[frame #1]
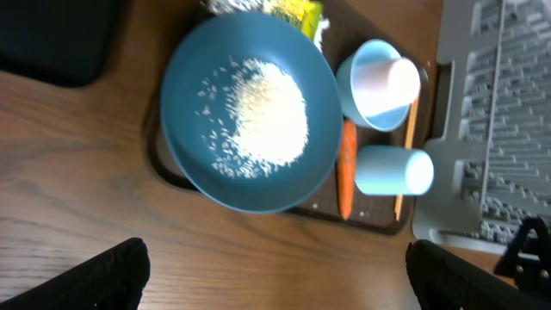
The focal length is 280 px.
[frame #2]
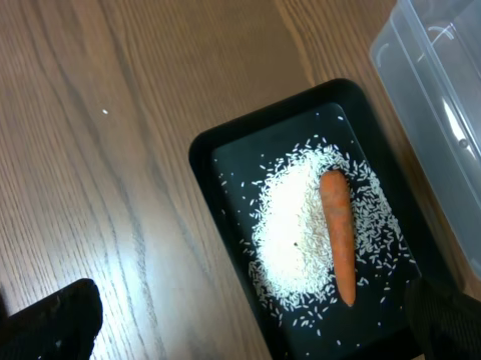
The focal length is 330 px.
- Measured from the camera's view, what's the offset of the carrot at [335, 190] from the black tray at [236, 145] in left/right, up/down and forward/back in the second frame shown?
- 0.099 m right; 0.048 m down; 0.027 m back
